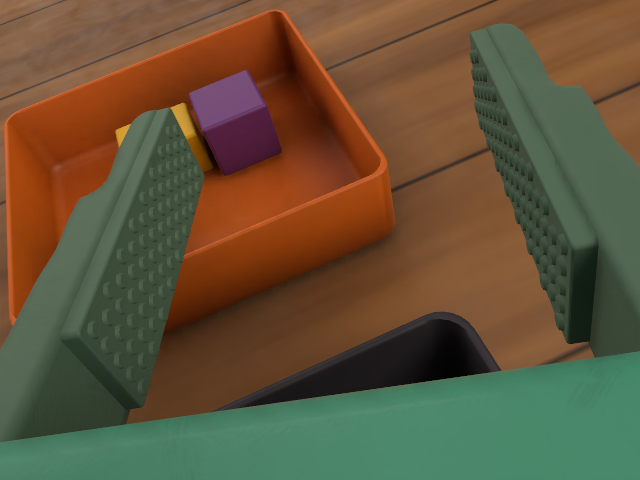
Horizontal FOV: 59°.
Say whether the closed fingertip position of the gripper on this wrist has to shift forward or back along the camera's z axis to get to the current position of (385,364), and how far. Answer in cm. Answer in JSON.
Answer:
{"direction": "forward", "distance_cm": 2.7}

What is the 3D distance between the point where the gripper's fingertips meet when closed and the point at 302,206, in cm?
10.7

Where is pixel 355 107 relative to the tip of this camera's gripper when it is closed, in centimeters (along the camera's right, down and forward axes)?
(2.1, -4.8, 21.1)

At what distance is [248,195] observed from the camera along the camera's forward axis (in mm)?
322

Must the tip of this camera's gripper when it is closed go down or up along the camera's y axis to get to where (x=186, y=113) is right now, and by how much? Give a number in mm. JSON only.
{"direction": "up", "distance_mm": 38}

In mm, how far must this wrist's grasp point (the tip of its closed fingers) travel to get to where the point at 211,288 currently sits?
145

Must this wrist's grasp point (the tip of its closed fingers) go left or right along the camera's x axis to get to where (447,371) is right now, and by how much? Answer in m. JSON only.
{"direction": "right", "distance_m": 0.042}

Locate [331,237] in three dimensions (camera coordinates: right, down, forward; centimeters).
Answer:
(0.6, -0.1, 26.9)

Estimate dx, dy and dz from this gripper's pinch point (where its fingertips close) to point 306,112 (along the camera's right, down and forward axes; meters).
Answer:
(-0.010, -0.045, 0.213)

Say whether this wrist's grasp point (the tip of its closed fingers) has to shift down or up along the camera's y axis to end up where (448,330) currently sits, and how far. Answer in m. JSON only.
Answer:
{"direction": "down", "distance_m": 0.062}

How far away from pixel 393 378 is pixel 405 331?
2.7 cm

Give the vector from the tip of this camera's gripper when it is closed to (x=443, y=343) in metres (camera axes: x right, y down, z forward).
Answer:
(0.037, 0.067, 0.030)

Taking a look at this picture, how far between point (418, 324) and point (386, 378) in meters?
0.027

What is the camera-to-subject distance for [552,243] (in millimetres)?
80

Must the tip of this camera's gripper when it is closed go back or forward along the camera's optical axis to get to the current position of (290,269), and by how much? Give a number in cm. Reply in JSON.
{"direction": "forward", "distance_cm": 13.4}

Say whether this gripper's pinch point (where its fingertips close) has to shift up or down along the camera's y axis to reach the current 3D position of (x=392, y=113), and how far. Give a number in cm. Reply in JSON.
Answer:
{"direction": "up", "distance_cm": 4.2}

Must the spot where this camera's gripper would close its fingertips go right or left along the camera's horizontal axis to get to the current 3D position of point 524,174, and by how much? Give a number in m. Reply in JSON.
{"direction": "right", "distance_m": 0.033}

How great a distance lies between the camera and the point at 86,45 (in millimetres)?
460

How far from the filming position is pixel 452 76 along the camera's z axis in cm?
35.3

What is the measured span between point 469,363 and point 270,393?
5.9 cm
